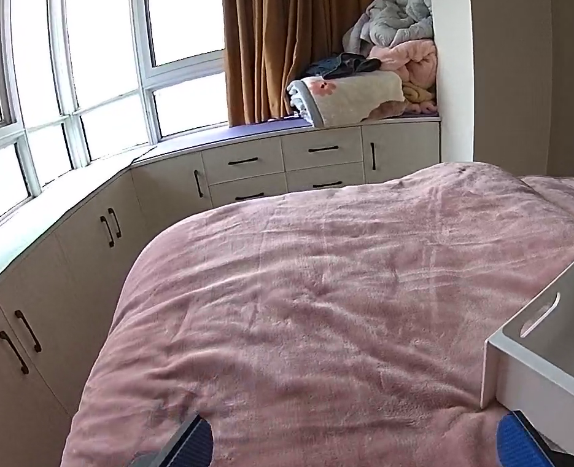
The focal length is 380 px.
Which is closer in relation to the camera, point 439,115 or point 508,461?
point 508,461

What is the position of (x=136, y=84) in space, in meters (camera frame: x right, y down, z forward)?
(-0.951, -0.957, 2.102)

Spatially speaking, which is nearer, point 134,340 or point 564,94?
point 134,340

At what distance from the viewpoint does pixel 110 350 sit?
0.493 metres

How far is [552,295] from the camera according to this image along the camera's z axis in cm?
31.3

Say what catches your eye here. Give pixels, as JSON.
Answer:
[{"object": "slot handle", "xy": [541, 315]}]

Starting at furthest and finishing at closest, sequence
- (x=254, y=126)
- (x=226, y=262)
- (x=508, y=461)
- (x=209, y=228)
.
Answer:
(x=254, y=126) > (x=209, y=228) > (x=226, y=262) > (x=508, y=461)

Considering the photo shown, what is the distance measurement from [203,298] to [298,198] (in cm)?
34.4

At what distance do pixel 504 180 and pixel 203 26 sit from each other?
1.976 metres

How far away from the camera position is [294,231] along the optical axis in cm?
68.3

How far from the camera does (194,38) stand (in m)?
2.016

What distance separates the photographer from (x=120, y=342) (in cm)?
49.9

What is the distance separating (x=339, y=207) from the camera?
29.40 inches

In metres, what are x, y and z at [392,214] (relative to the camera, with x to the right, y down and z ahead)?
(0.195, -0.039, 0.689)

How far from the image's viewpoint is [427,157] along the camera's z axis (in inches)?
66.64

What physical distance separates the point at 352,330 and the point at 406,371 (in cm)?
8.8

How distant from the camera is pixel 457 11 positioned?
48.68 inches

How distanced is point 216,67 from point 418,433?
7.212 feet
